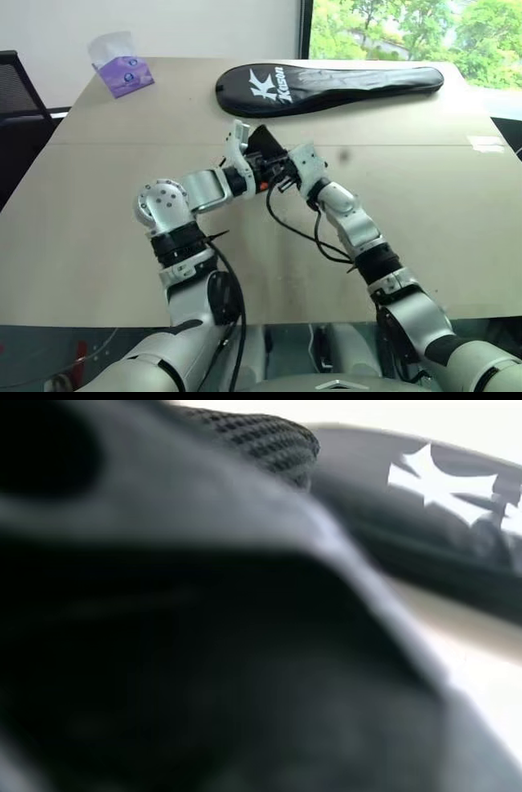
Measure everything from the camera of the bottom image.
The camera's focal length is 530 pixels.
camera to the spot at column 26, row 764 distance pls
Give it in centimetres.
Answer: 6.8 centimetres
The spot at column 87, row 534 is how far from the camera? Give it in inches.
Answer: 3.6 inches
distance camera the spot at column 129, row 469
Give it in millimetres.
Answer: 95 millimetres
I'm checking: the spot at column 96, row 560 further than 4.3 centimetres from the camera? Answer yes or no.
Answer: yes
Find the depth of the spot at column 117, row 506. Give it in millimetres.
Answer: 95 millimetres
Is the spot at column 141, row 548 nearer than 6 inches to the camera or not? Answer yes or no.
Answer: yes
